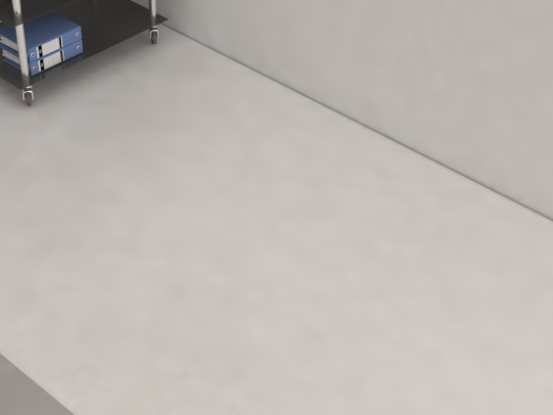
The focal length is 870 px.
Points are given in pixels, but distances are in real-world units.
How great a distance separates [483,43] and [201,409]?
1.91 meters

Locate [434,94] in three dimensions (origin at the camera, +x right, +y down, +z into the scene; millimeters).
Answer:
(707, -507, 3936)

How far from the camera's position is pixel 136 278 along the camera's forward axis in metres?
3.35

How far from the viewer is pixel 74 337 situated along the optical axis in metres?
3.10

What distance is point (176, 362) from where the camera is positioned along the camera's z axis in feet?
10.0

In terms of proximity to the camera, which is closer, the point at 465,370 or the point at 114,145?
the point at 465,370

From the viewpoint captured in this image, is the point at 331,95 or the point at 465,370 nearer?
the point at 465,370

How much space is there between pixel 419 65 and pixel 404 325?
4.13 feet

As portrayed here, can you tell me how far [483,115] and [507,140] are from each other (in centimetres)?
15

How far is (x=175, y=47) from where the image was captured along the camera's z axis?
15.4ft

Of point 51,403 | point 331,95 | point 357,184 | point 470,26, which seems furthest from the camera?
point 331,95

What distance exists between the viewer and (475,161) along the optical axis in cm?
396

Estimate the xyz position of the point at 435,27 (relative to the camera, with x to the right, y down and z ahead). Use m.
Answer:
(0.68, -0.77, 3.77)

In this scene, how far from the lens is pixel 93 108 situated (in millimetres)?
4201

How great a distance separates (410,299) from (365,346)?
32 cm

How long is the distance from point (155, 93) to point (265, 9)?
69 centimetres

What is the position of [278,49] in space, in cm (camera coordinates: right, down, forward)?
(1, -80, 441)

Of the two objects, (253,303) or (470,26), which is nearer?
(253,303)

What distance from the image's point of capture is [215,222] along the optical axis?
3640 mm

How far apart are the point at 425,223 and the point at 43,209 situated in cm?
162

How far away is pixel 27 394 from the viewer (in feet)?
9.47

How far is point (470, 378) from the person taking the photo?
10.2ft

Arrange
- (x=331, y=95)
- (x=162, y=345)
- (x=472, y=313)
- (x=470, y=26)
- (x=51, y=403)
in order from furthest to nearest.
1. (x=331, y=95)
2. (x=470, y=26)
3. (x=472, y=313)
4. (x=162, y=345)
5. (x=51, y=403)
